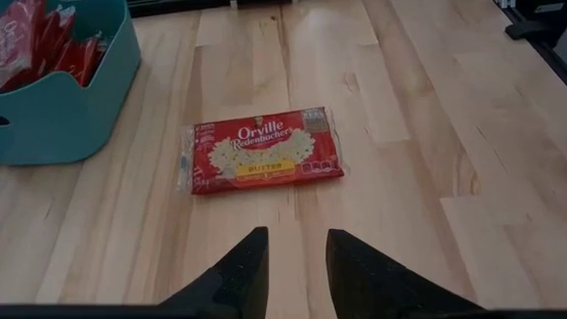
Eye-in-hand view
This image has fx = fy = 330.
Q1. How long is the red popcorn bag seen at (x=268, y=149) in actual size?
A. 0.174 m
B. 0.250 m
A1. A

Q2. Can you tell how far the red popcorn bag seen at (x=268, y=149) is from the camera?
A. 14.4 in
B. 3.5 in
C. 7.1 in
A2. A

